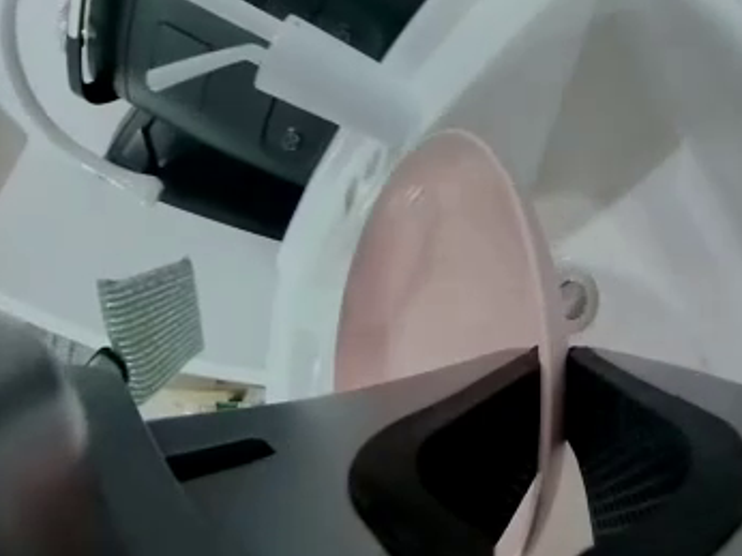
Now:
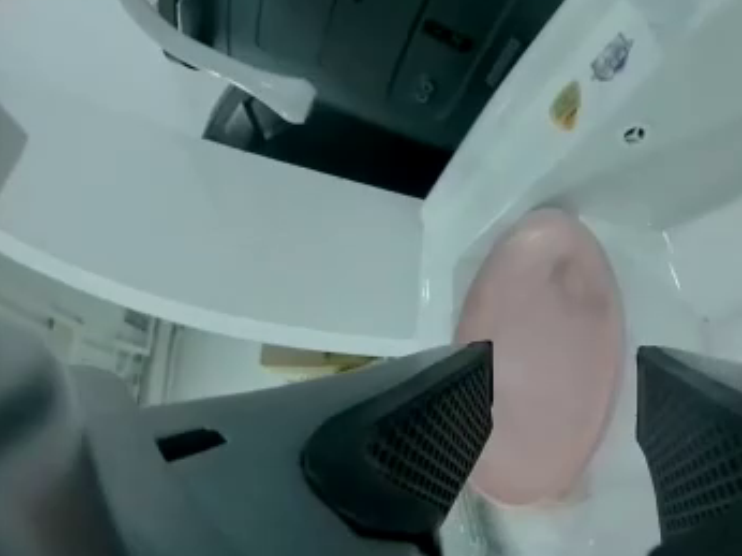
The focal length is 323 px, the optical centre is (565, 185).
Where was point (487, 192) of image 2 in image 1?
[312, 251]
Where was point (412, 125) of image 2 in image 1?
[287, 170]
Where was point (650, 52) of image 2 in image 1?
[385, 167]
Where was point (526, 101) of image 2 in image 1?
[334, 181]
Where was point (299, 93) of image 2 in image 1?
[149, 186]
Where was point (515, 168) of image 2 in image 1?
[326, 237]
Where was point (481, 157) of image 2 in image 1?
[311, 220]
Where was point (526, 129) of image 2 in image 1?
[332, 206]
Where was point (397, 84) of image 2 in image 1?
[269, 132]
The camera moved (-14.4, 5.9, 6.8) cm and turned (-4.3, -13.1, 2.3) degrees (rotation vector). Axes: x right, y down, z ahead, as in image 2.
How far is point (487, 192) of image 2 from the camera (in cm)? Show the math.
In image 1: (312, 251)
Lens distortion: too large to triangulate
Estimated depth ~ 34.7 cm
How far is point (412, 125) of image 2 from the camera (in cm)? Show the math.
In image 1: (287, 170)
Lens distortion: too large to triangulate
Estimated depth ~ 61.1 cm
